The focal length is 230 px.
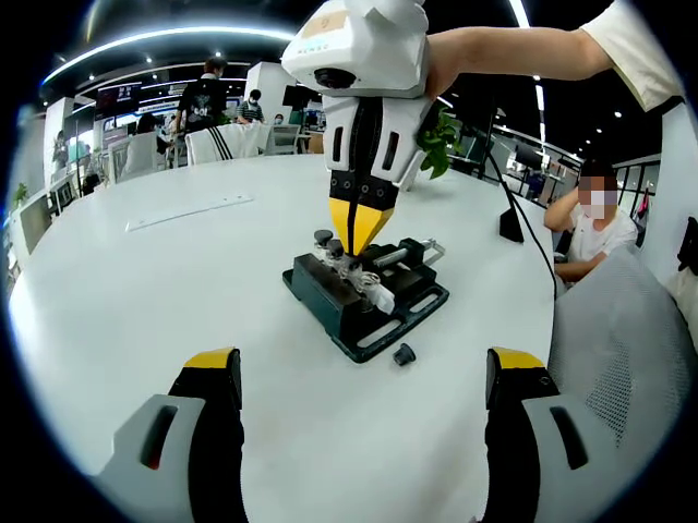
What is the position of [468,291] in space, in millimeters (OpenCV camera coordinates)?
(148, 52, 284)

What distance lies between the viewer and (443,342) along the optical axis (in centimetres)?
20.3

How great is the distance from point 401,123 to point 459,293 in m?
0.226

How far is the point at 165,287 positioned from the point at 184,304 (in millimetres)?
48

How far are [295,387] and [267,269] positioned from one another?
15.7cm

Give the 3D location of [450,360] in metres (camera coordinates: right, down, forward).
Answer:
(0.085, 0.099, 0.185)

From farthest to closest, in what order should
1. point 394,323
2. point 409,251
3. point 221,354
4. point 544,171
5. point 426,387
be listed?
point 544,171 → point 409,251 → point 394,323 → point 426,387 → point 221,354

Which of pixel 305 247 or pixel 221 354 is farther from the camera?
pixel 305 247

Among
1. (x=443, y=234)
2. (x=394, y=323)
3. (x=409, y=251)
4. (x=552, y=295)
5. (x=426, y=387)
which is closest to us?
(x=426, y=387)

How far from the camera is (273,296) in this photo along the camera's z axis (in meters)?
0.226

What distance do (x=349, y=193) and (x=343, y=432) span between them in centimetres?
17.4

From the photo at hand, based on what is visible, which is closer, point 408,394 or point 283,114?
point 408,394

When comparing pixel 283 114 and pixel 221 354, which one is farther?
pixel 283 114

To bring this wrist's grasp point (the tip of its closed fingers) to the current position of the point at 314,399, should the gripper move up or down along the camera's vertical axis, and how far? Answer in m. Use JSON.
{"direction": "down", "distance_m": 0.047}

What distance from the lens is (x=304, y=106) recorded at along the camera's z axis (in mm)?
3207

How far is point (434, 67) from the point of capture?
0.361 feet

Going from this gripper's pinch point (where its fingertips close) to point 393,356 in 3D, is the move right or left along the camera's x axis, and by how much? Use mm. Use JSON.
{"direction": "right", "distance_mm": 26}

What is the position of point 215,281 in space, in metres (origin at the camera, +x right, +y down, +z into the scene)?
(-0.165, 0.033, 0.227)

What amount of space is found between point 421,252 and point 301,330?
0.550ft

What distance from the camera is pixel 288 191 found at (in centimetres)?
54.7

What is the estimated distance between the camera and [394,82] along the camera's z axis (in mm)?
99

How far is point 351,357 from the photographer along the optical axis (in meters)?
0.176

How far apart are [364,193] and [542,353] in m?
0.270

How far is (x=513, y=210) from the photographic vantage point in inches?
19.18

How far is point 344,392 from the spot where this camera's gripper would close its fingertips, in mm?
58

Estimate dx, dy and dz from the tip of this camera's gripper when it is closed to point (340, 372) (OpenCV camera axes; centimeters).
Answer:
(-1.8, 3.5, 4.9)

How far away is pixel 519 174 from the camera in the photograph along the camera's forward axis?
3.951m
